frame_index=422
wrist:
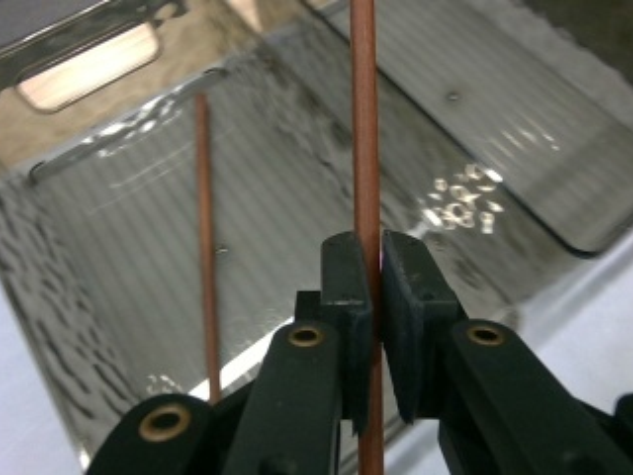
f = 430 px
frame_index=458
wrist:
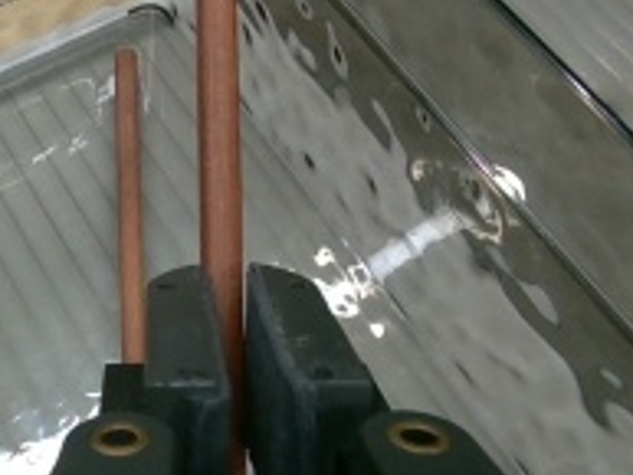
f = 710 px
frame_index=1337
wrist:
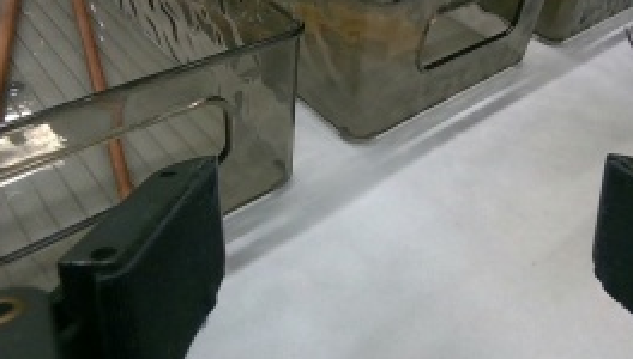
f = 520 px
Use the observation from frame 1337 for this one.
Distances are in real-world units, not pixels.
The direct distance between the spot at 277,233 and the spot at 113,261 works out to 0.147 m.
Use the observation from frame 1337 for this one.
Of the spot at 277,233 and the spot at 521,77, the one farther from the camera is the spot at 521,77.
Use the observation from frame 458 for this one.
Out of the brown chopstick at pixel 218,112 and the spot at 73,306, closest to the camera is the brown chopstick at pixel 218,112.
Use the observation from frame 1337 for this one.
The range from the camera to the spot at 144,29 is 0.305 m.
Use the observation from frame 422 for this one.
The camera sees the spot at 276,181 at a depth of 0.271 m.
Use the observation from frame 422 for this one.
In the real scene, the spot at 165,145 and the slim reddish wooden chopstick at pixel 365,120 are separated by 0.224 m, point to point.
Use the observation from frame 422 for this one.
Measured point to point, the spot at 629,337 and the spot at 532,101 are 0.161 m apart.
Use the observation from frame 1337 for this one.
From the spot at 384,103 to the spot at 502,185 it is 0.068 m.
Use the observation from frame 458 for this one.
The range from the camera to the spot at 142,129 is 0.245 m.
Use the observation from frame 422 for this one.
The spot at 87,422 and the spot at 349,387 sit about 0.133 m from each other.
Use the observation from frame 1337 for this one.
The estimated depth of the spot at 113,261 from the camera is 0.067 m.
